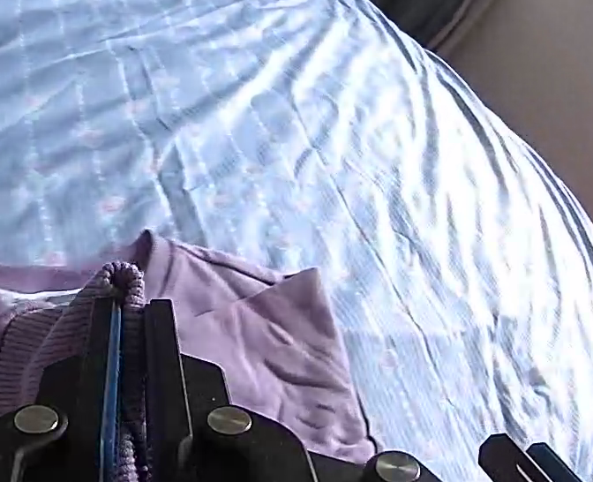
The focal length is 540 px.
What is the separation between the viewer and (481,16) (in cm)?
183.0

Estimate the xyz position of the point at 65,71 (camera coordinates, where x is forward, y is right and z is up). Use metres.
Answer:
(0.483, -0.224, 0.168)

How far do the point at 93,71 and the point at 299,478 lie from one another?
1.712 ft

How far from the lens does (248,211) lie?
0.483 m

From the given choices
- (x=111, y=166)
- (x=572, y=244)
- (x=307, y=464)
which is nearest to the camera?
(x=307, y=464)

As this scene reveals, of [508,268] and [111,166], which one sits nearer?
[111,166]

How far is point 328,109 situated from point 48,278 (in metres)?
0.467

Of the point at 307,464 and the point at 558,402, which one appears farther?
the point at 558,402

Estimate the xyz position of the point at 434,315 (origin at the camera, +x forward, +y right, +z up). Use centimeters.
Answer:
(52.8, 14.0, -7.4)

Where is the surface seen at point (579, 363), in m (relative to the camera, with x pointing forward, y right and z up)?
(0.615, 0.371, -0.158)

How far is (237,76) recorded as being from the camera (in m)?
0.641

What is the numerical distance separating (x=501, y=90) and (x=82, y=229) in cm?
177.9

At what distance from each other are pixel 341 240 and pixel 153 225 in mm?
195

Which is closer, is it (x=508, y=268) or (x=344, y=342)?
(x=344, y=342)

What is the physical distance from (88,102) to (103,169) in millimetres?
90

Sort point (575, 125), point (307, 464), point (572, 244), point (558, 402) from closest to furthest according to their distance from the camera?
point (307, 464)
point (558, 402)
point (572, 244)
point (575, 125)

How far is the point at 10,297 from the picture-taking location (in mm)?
299

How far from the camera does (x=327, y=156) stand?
2.012 feet

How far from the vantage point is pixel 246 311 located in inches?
15.66

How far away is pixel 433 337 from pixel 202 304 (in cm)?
23.5

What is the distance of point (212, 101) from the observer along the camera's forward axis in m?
0.567

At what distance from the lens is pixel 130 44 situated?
1.896ft

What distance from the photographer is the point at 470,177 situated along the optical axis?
30.13 inches
